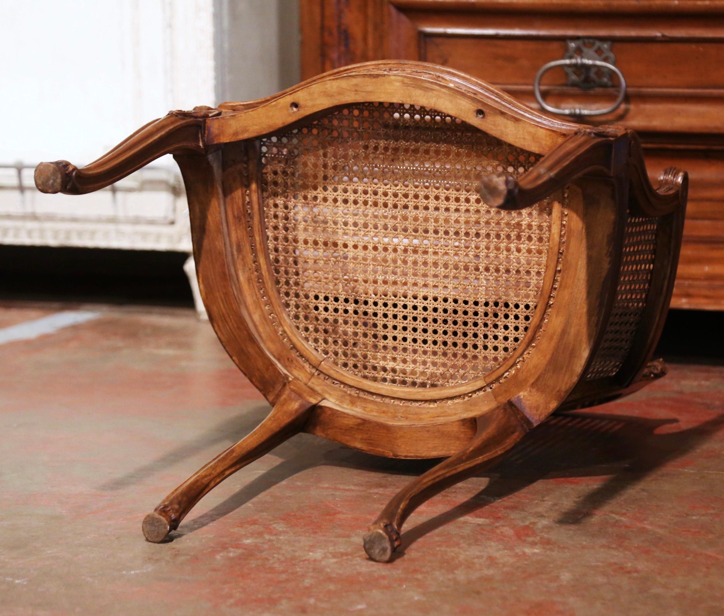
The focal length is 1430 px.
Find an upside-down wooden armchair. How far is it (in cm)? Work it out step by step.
Pixel: (410, 264)
Edges: (40, 188), (669, 294)
Span in the image = √((669 - 40)² + (294 - 188)²) = 638 px
Physical span ≈ 69.5 cm
Distance from the camera = focal length × physical span / span in the image = 1430 × 69.5 / 638 = 155.8 cm
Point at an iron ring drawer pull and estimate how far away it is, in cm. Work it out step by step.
Pixel: (577, 108)
Edges: (533, 85), (626, 89)
Span in the image = √((626 - 533)² + (89 - 85)²) = 93 px
Physical span ≈ 14.9 cm
Distance from the camera = focal length × physical span / span in the image = 1430 × 14.9 / 93 = 229.1 cm
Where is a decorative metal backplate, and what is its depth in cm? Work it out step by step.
Pixel: (589, 71)
Edges: (585, 38), (593, 87)
Span in the image = √((593 - 585)² + (87 - 38)²) = 50 px
Physical span ≈ 8.1 cm
Distance from the camera = focal length × physical span / span in the image = 1430 × 8.1 / 50 = 231.7 cm
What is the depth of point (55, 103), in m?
2.73
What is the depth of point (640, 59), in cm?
231.1
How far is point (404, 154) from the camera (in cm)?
153.8
